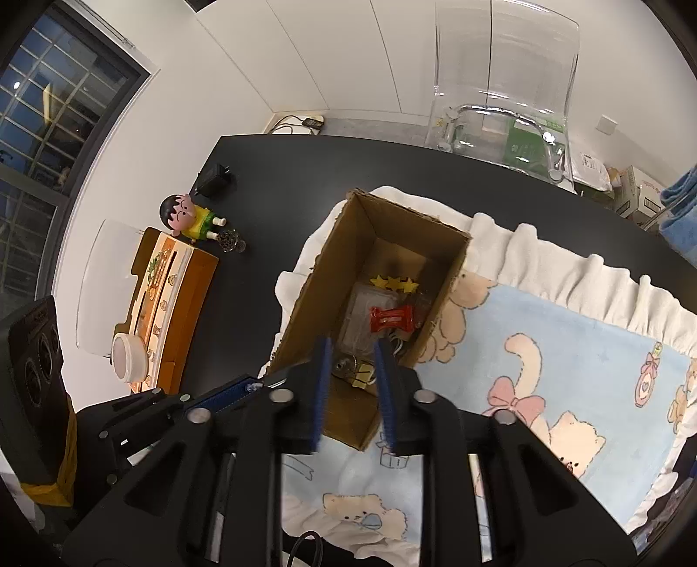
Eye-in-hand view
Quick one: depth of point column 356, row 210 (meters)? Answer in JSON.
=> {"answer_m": 0.237}
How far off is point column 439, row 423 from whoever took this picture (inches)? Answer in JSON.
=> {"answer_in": 2.5}
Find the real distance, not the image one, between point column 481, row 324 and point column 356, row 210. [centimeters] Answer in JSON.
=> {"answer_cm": 19.9}
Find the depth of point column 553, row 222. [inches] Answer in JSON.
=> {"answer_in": 11.5}
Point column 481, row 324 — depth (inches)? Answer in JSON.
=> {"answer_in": 11.5}
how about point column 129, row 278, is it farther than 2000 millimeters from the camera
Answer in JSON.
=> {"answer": false}
